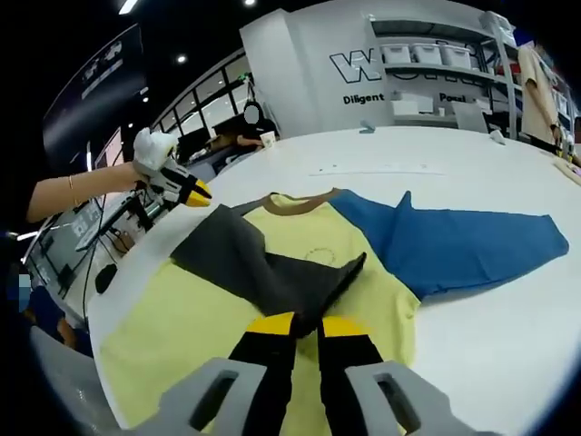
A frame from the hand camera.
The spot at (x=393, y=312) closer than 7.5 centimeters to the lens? no
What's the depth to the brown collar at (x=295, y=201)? around 31.0 centimeters
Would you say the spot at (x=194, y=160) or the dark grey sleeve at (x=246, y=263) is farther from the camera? the spot at (x=194, y=160)
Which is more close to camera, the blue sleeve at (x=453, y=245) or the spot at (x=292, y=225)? the blue sleeve at (x=453, y=245)
